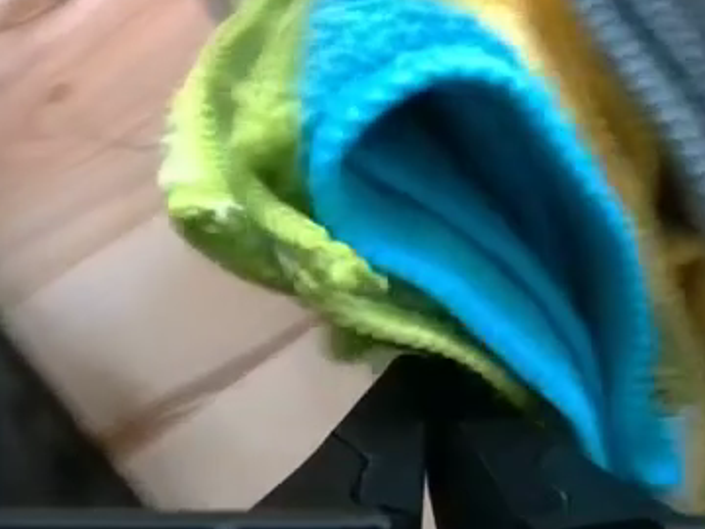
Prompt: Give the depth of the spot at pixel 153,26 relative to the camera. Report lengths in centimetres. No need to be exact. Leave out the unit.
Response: 19

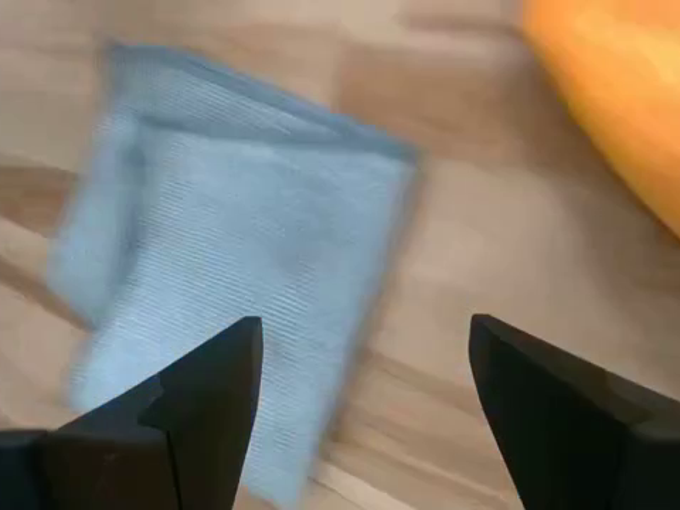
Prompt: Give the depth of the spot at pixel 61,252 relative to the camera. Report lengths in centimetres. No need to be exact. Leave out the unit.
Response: 27

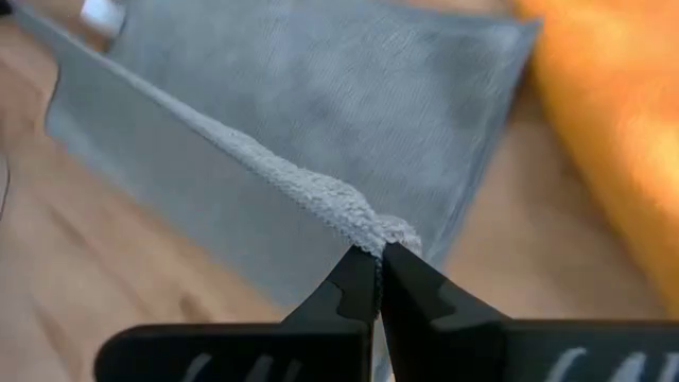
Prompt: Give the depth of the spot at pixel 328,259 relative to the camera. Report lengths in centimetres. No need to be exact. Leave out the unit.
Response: 19

